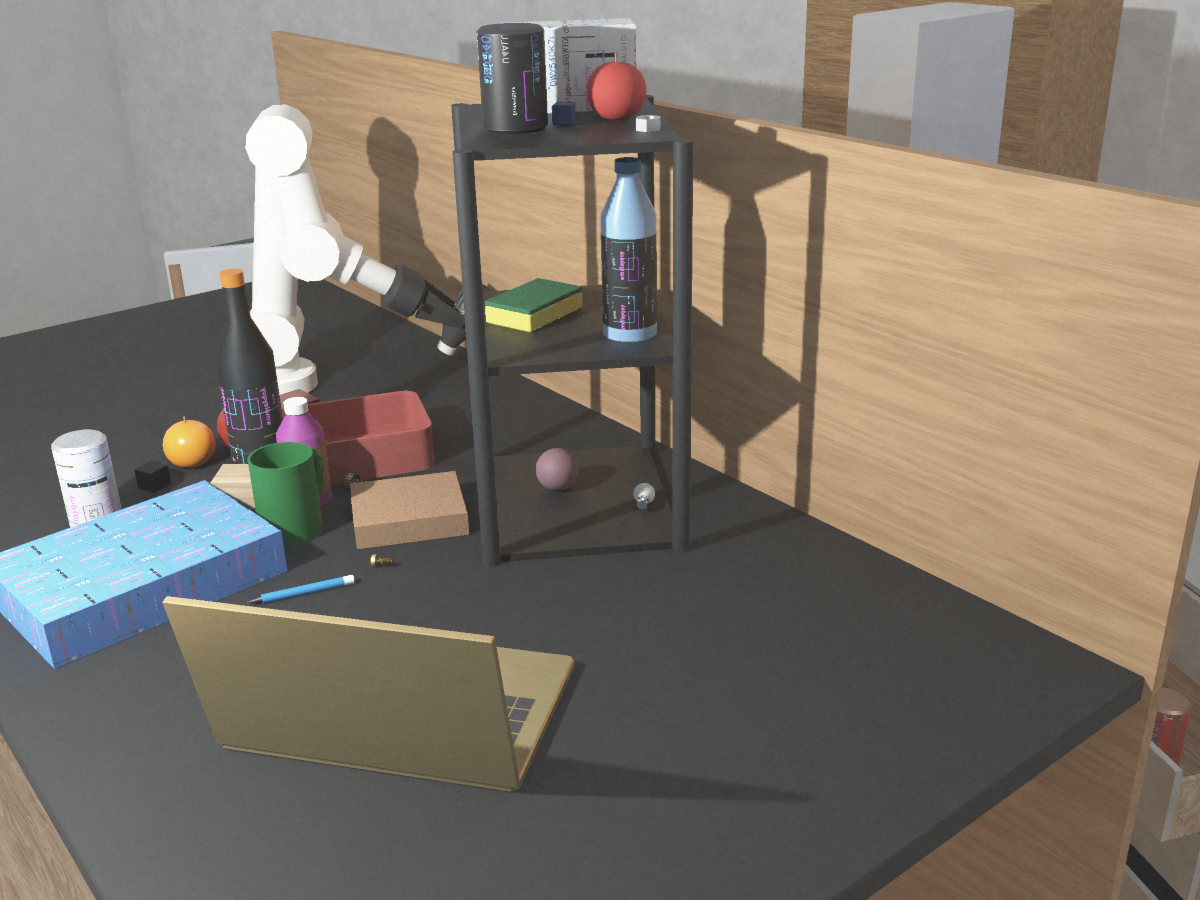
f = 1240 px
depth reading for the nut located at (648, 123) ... 1.37 metres.
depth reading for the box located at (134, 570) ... 1.41 metres.
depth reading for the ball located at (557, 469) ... 1.63 metres.
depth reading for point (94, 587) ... 1.38 metres.
